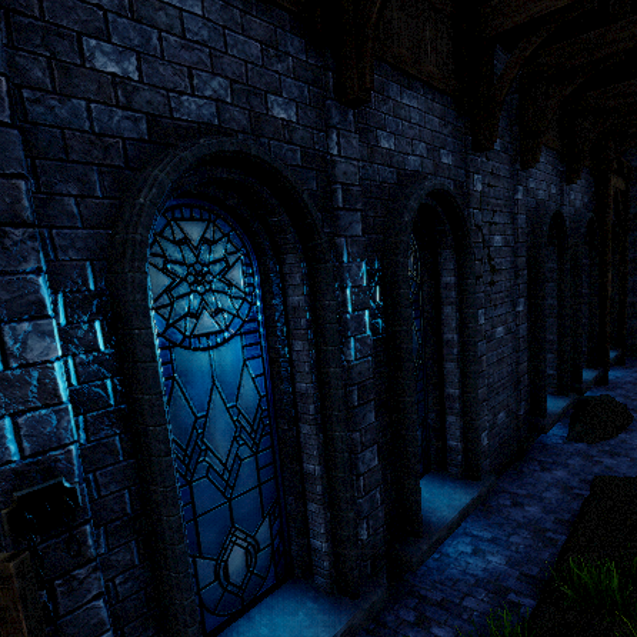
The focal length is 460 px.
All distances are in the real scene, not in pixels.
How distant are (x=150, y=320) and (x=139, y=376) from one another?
0.35 meters

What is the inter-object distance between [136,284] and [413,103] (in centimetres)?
427

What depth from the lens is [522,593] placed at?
4951 millimetres

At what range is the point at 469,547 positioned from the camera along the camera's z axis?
5.89m

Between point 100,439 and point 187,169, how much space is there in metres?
1.77

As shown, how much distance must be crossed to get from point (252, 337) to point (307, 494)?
161 centimetres

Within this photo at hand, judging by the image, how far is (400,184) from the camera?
5352 millimetres

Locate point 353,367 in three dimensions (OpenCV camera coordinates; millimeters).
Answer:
(350, 510, 4558)

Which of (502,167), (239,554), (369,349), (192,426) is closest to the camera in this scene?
(192,426)

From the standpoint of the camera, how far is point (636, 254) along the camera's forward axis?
15.9 metres

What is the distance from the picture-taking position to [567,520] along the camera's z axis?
6.33m

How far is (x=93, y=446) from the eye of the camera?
2.72 metres

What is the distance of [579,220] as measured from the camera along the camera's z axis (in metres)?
11.1

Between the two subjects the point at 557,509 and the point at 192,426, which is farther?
the point at 557,509

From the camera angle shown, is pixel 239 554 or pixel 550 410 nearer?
pixel 239 554

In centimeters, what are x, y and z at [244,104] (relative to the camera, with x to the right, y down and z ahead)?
(-56, -162, 366)

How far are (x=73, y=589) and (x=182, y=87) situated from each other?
3.25m

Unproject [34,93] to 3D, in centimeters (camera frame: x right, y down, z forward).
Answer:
(-152, -119, 257)

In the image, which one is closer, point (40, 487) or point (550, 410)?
point (40, 487)

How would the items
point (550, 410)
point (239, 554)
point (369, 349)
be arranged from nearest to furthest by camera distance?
point (239, 554)
point (369, 349)
point (550, 410)

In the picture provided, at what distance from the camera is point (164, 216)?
3568 mm

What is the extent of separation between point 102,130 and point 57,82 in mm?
301

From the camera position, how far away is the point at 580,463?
320 inches
